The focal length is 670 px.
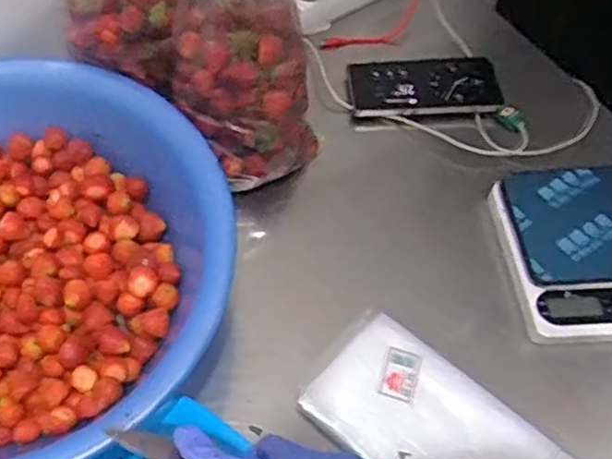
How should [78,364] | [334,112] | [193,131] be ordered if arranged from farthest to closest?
[334,112], [193,131], [78,364]

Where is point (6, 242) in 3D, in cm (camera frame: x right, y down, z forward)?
(-29.1, 1.2, 61.3)

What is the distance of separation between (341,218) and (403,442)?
10.04 inches

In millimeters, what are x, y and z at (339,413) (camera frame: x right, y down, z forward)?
(26, 159, 587)

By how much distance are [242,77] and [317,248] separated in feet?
0.678

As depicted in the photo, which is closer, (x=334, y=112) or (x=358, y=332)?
(x=358, y=332)

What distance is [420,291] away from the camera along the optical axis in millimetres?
696

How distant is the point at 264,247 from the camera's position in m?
0.712

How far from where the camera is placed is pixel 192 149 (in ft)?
1.991

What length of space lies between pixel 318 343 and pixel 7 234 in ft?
1.039

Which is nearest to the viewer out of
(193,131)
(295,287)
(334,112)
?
(193,131)

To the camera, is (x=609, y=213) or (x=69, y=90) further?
(x=609, y=213)

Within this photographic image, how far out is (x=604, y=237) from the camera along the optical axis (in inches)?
27.59

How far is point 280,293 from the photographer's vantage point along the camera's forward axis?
2.225 ft

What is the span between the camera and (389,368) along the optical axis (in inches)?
24.06

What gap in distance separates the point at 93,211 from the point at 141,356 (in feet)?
0.514

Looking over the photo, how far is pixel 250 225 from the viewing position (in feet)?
2.362

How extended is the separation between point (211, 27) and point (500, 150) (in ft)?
1.135

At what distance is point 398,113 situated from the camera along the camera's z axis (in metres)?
0.798

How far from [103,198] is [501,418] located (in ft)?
1.343

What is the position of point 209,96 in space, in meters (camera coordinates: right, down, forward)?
(-0.092, -0.123, 0.622)

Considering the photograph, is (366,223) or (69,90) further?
(366,223)

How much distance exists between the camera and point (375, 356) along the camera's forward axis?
2.027 ft
